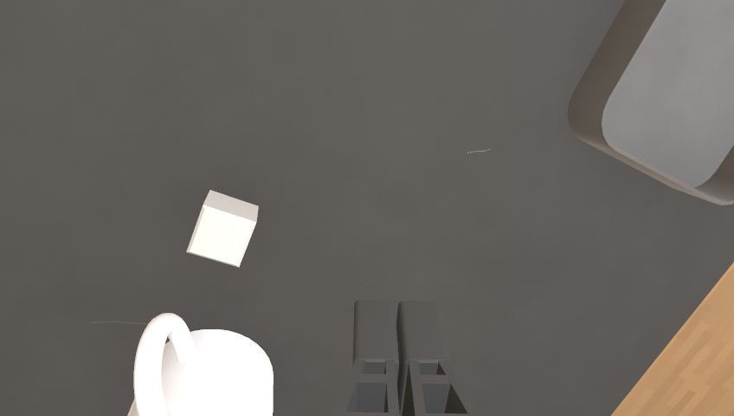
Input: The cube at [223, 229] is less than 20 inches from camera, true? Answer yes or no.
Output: yes
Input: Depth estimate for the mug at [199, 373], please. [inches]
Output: 8.4
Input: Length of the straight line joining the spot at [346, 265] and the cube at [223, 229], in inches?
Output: 3.0
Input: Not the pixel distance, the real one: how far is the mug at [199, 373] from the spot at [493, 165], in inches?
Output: 7.3
